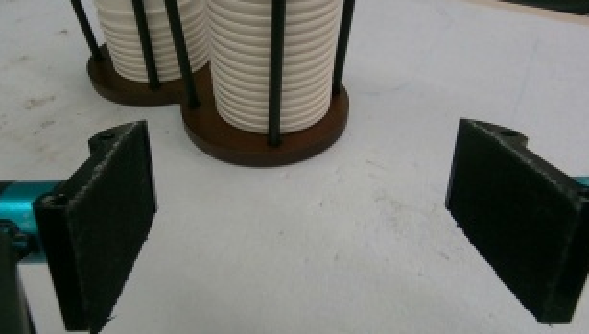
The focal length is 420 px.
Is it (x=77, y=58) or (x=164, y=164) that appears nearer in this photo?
(x=164, y=164)

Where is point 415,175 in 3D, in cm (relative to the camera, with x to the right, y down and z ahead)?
(6.5, 0.5, 23.2)

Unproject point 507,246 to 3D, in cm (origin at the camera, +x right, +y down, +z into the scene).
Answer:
(4.6, 1.7, 9.2)

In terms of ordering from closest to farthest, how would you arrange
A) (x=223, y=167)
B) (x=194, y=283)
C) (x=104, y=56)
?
(x=194, y=283), (x=223, y=167), (x=104, y=56)

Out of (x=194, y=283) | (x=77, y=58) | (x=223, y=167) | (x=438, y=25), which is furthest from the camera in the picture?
(x=438, y=25)

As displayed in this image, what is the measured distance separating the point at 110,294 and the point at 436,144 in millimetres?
212

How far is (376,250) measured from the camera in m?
0.195

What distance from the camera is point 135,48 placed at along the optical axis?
0.861 ft

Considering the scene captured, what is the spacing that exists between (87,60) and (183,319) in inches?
9.77

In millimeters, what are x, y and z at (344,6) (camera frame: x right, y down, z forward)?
(27, -87, 229)

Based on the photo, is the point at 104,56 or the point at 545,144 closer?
the point at 545,144

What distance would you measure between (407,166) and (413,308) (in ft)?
0.287

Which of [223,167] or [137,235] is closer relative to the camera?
[137,235]

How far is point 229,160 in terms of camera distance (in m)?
0.236

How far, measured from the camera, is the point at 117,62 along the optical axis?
0.913 feet

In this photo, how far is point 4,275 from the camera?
5.8 cm

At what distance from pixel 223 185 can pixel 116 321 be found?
3.41 inches

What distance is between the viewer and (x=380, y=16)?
1.264ft

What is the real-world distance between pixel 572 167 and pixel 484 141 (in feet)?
0.582

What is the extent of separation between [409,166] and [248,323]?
0.126m

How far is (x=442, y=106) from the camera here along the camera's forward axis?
0.923 ft

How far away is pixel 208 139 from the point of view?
0.237 m

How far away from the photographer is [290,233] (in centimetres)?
20.2
